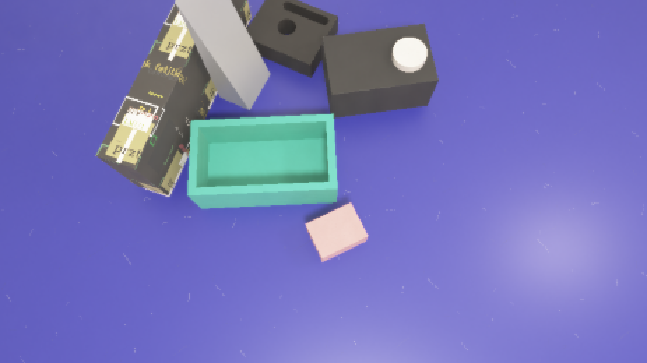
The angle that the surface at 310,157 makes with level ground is 0 deg.
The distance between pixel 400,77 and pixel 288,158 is 5.7 in.
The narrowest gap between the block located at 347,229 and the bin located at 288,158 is 0.5 in.
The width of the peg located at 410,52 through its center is 1.4 in.
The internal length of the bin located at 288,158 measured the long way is 5.1 in.
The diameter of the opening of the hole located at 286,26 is 0.9 in.
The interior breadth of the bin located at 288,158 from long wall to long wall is 2.5 in.
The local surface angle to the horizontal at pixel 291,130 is 90 deg.
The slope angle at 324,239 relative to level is 1 deg.
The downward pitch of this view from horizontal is 73 deg.
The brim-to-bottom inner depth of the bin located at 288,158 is 1.7 in.
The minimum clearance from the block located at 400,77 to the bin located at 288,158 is 0.7 in.
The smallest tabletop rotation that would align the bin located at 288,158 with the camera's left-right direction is 3 deg.
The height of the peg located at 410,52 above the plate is 0.4 in.
